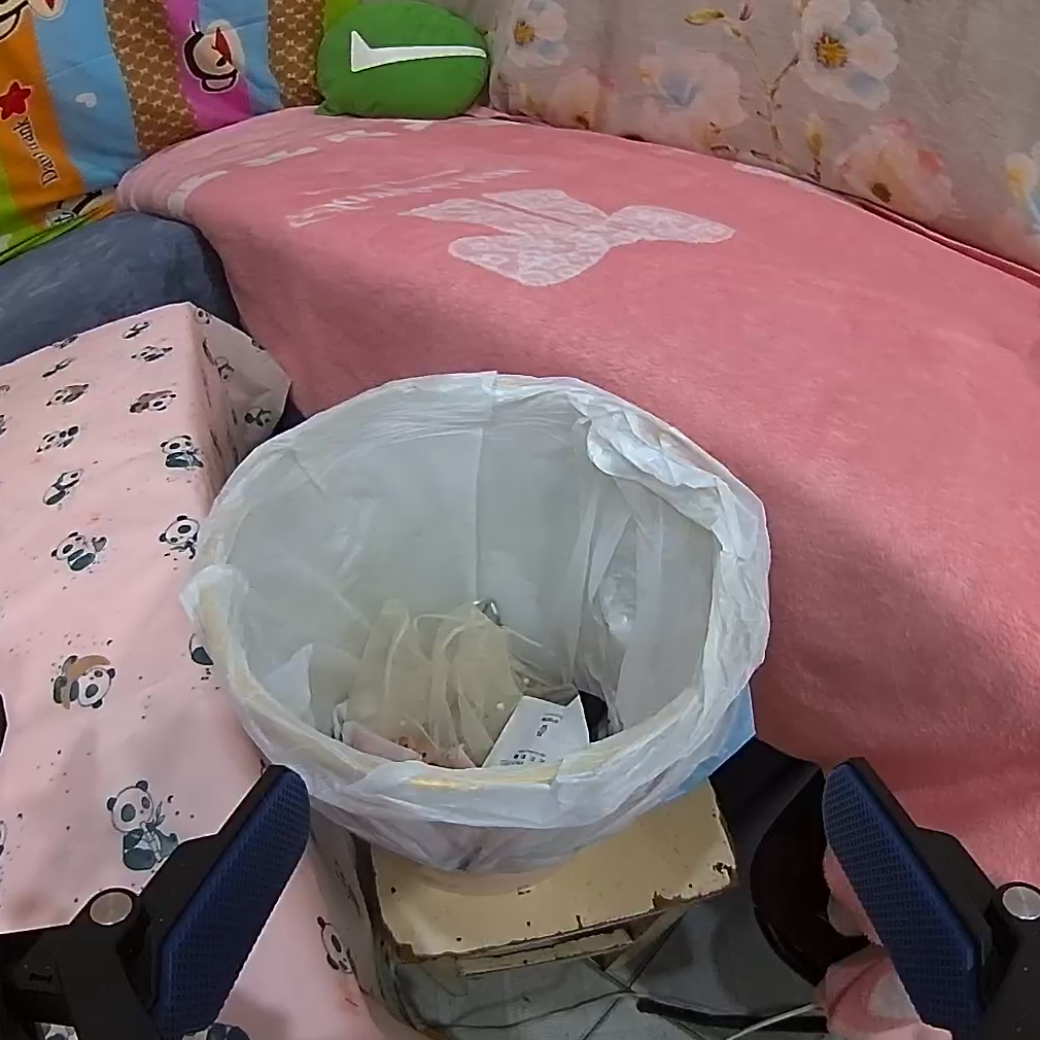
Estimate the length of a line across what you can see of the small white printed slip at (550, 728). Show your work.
Real size ≈ 5.7 cm
Edges: (500, 733), (587, 726)
Size in pixels = √((587 - 500)² + (733 - 726)²) = 87 px
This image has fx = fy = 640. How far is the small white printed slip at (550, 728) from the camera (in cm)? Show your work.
Depth = focal length × real size / size in pixels = 640 × 5.7 / 87 = 41.9 cm
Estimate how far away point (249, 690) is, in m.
0.209
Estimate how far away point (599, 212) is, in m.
0.532
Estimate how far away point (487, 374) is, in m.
0.351
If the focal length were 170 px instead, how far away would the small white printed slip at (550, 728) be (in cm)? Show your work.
Depth = focal length × real size / size in pixels = 170 × 5.7 / 87 = 11.1 cm
